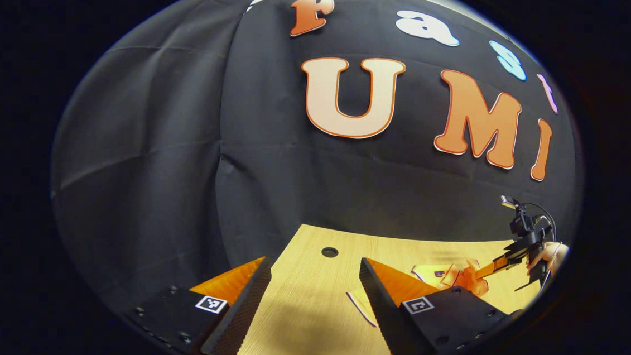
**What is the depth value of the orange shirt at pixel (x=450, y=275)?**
I'd estimate 34.6 cm.

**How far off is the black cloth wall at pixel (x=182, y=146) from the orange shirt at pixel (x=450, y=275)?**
Approximately 92.4 cm.

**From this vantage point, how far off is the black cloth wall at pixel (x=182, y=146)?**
Roughly 41.2 cm.

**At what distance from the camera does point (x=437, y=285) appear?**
Somewhere near 32.2 cm.

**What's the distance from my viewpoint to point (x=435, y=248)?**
Close to 50.9 cm.

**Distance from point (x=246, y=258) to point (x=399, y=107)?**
Roughly 85.1 cm in a straight line.

